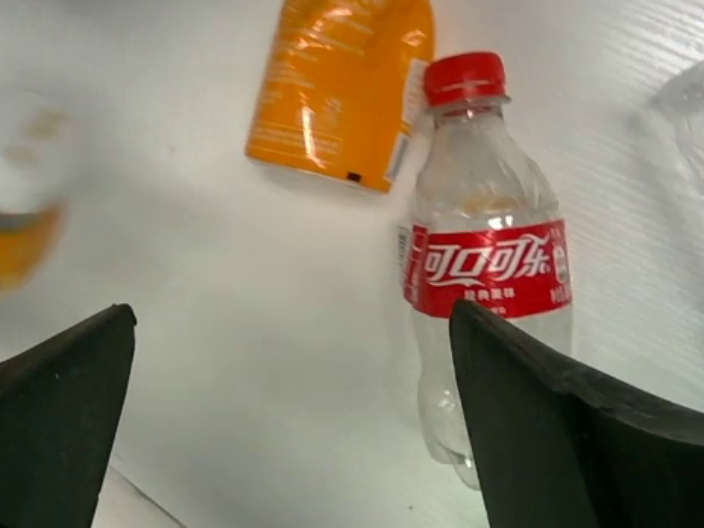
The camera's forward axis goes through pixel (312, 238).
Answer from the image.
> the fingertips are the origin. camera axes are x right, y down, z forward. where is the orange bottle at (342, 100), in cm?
(1.6, -7.1, 7.7)
